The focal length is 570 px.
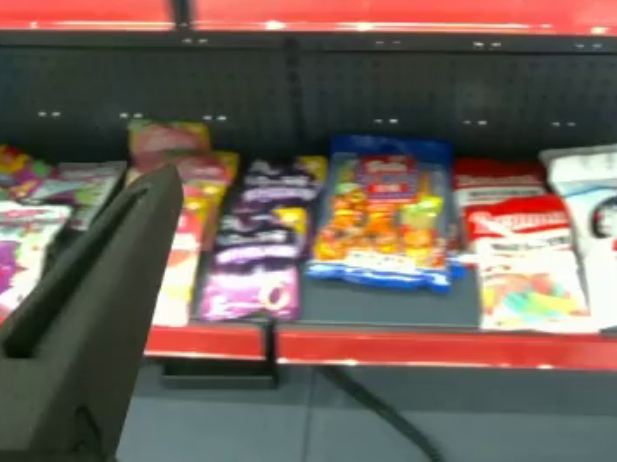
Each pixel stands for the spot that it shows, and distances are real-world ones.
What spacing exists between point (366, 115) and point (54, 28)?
0.458 meters

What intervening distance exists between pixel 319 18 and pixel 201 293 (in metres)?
0.405

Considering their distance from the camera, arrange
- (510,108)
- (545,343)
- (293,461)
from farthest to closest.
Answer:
(293,461) > (510,108) > (545,343)

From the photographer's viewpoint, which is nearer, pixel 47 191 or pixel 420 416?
pixel 47 191

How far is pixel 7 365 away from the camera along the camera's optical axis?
80 millimetres

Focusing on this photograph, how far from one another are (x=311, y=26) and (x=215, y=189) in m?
0.440

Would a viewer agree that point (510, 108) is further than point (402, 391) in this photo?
No

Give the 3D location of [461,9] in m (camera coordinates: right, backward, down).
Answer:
(0.089, -0.317, -0.128)

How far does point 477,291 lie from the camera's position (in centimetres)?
62.9

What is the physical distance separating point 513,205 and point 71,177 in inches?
23.40

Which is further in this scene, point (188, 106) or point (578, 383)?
point (578, 383)

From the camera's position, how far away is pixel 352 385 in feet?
3.229

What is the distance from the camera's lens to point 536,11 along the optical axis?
0.311m

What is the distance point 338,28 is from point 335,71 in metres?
0.394

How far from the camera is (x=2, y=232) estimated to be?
28.26 inches

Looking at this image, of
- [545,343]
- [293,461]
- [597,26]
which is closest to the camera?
[597,26]

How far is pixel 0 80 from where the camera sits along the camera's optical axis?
0.784 m

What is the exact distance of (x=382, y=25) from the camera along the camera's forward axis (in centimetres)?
32.6

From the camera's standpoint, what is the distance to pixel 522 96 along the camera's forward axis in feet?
2.306

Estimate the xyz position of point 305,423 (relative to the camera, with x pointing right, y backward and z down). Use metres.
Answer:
(-0.001, -0.954, 0.321)

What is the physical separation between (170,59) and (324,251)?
12.56 inches

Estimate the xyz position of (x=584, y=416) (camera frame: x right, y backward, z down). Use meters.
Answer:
(0.471, -0.925, 0.316)

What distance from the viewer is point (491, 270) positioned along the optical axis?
0.626 metres
